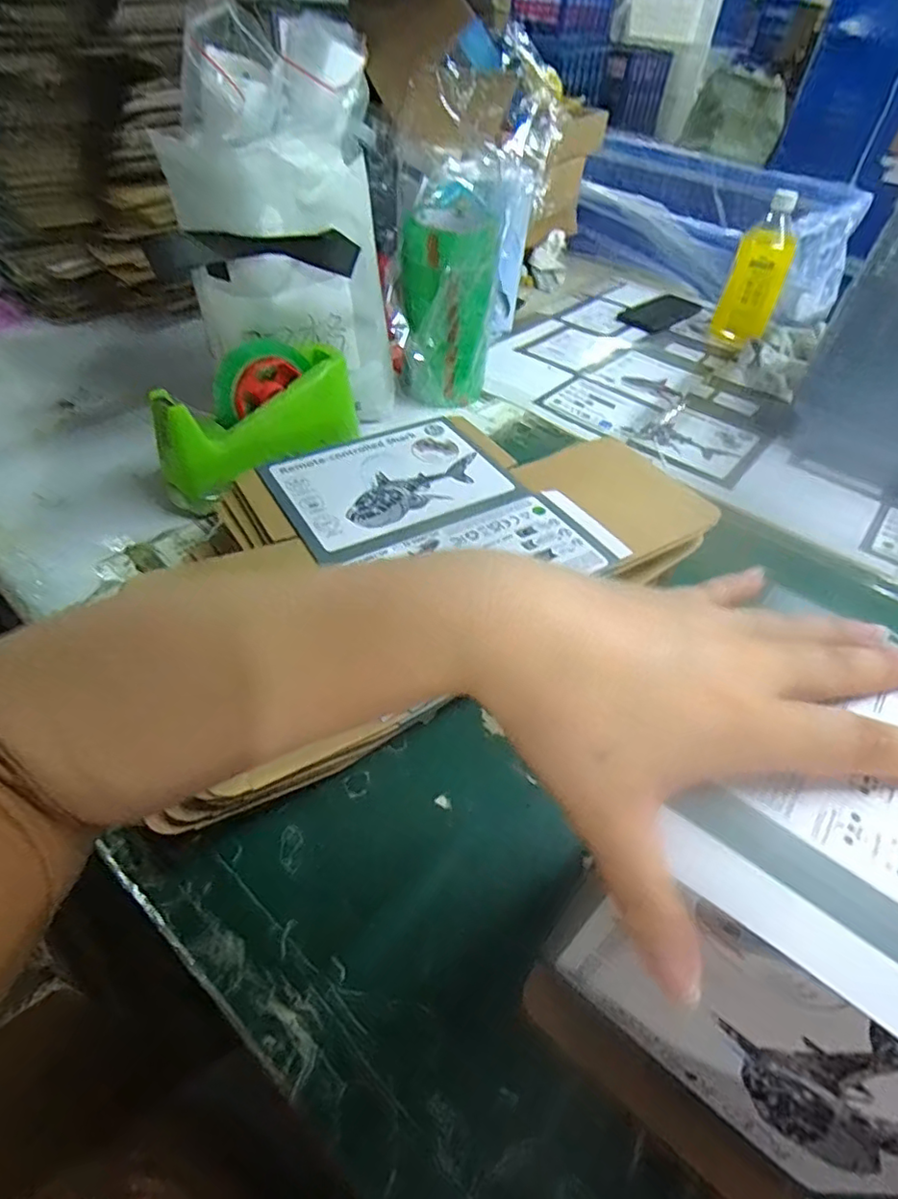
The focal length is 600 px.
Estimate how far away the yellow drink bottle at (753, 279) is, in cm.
89.5
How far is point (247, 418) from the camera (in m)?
0.555
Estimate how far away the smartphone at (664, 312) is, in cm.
103.6
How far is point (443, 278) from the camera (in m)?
0.647
